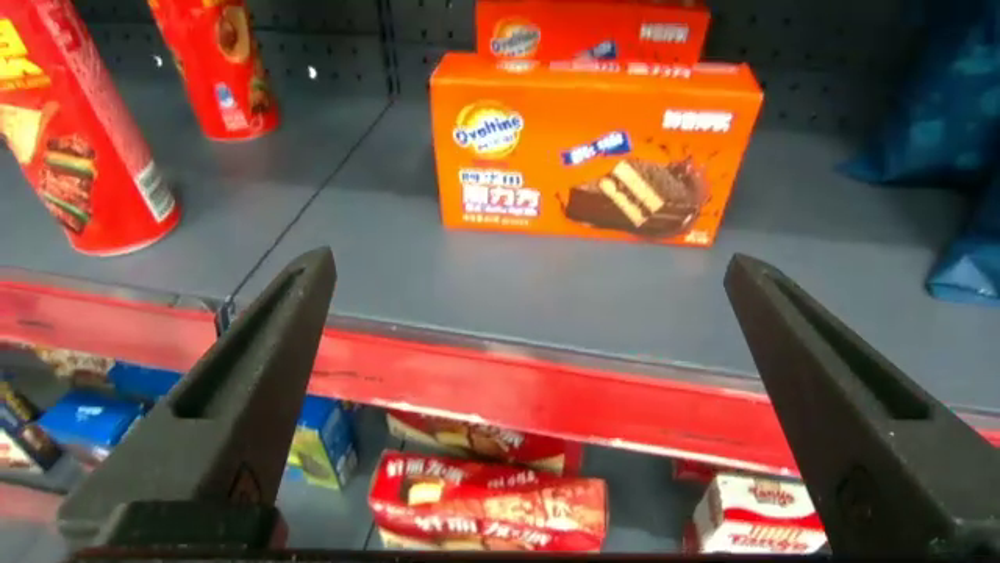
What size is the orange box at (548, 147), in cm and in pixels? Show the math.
Physical size: about 18.5 cm
Edges: (435, 143), (741, 155)
Size in the image = sqrt((741 - 435)^2 + (155 - 143)^2) = 306 px
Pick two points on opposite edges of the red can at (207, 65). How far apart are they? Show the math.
Physical size: about 6.3 cm
Edges: (181, 77), (255, 46)
Size in the image = sqrt((255 - 181)^2 + (77 - 46)^2) = 80 px
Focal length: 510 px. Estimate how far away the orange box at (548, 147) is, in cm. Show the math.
Distance = focal length * physical size / size in the image = 510 * 18.5 / 306 = 30.8 cm
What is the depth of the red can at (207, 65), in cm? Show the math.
Distance = focal length * physical size / size in the image = 510 * 6.3 / 80 = 40.2 cm
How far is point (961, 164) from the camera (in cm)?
35.7
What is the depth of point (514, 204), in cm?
34.0
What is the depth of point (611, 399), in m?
0.263
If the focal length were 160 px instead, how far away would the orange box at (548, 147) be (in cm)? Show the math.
Distance = focal length * physical size / size in the image = 160 * 18.5 / 306 = 9.7 cm
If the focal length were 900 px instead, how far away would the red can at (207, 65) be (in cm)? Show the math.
Distance = focal length * physical size / size in the image = 900 * 6.3 / 80 = 70.9 cm
